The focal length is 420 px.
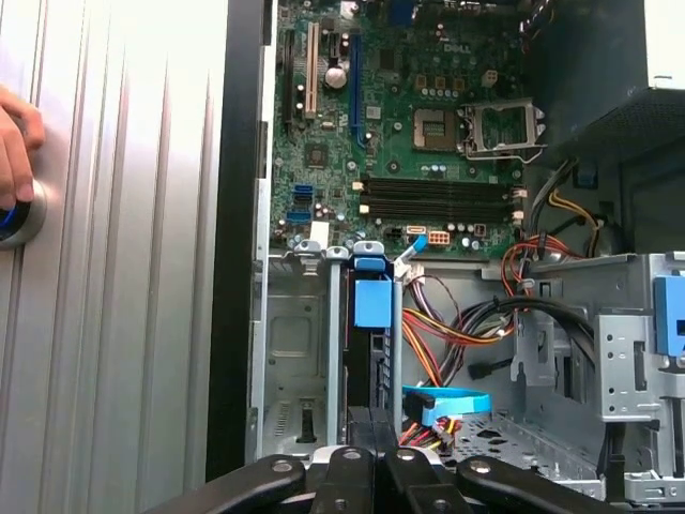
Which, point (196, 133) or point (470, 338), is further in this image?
point (196, 133)

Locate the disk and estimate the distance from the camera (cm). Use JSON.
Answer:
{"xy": [369, 369], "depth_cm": 23.8}

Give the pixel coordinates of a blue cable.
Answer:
(450, 405)

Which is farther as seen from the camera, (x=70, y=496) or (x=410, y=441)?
(x=70, y=496)

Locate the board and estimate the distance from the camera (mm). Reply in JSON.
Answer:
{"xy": [428, 107], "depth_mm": 398}

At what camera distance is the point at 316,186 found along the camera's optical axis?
38.2 cm

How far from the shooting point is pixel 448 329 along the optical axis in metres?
0.319

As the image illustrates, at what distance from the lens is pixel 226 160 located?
8.60 inches

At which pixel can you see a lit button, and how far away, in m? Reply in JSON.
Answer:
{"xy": [19, 214], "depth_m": 0.355}

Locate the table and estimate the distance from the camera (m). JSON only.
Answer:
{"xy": [130, 322], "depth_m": 0.379}

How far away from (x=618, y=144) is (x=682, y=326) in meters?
0.184

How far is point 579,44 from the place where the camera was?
0.331 metres

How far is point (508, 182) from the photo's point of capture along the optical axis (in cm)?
39.3

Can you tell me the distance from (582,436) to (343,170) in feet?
0.930

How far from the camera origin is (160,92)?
0.399m

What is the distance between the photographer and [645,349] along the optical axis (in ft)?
0.797

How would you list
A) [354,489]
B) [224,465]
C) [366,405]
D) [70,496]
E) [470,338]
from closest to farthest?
[354,489] < [224,465] < [366,405] < [470,338] < [70,496]

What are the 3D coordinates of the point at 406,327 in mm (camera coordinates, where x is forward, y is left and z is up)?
(332, -50, -50)

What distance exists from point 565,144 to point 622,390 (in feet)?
0.695

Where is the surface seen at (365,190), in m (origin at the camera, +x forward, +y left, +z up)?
(0.371, -0.020, 0.064)

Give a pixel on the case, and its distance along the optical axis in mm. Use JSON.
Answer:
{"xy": [291, 369], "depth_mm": 381}

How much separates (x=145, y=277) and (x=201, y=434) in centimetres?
15.0

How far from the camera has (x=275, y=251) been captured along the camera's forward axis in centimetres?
37.4
